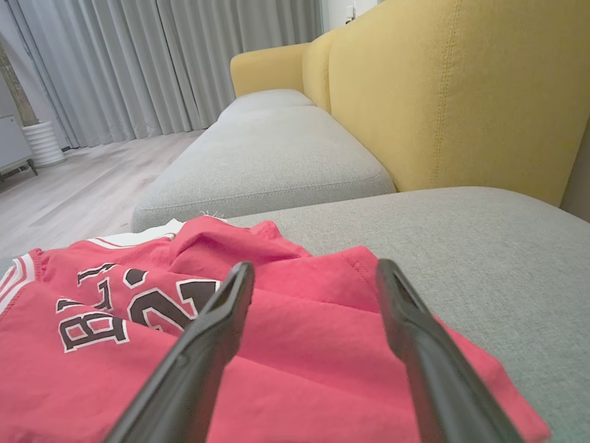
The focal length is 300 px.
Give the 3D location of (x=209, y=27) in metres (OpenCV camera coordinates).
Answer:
(-0.837, -1.908, 3.156)

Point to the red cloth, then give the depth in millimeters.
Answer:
[297,357], 178 millimeters

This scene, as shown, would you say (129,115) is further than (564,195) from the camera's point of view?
Yes

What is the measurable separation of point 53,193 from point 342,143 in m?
2.098

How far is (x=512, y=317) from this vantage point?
0.644ft

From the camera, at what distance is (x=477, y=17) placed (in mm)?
438

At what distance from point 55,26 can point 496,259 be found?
421.4 cm

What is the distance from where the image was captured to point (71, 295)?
10.07 inches

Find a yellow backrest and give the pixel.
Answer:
(457, 91)

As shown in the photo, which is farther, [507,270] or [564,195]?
[564,195]

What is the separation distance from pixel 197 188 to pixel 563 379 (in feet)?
1.987

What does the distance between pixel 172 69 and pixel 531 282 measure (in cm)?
374.8

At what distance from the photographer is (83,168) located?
2.572 meters

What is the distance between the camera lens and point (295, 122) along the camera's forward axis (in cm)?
104.9

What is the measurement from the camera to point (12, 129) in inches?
94.55

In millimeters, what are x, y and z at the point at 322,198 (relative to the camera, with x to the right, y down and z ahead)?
(54, -45, 594)

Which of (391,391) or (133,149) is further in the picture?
(133,149)

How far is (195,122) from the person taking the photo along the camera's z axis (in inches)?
138.57

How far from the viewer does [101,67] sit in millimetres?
3236
